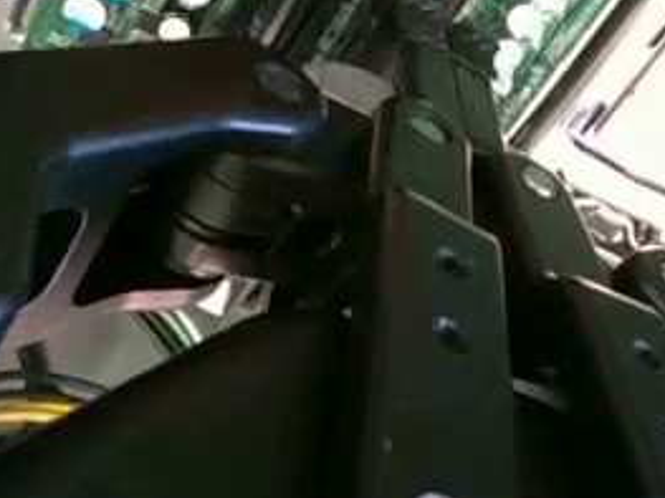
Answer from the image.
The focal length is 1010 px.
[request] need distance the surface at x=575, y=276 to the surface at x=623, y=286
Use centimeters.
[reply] 1.9 centimeters
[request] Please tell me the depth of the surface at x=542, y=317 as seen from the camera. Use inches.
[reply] 4.0 inches
